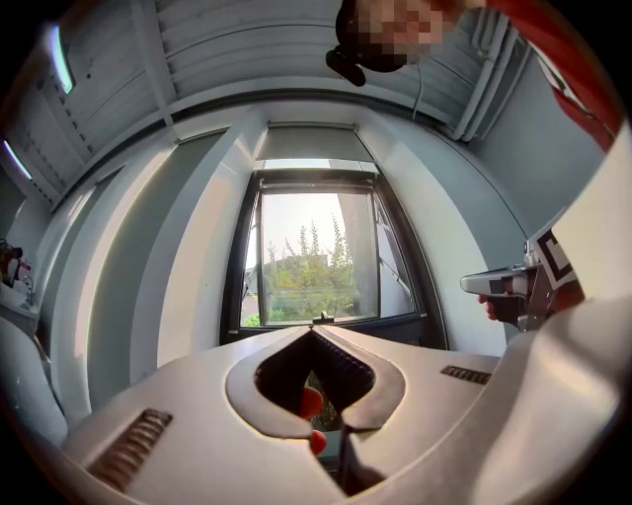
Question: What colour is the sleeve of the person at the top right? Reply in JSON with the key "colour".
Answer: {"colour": "red"}

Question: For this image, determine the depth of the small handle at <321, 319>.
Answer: 30.8 inches

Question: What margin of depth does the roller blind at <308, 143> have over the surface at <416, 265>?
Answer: 13.3 inches

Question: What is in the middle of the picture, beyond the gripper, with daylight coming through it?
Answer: A window

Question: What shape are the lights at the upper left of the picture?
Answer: They are long, thin strips.

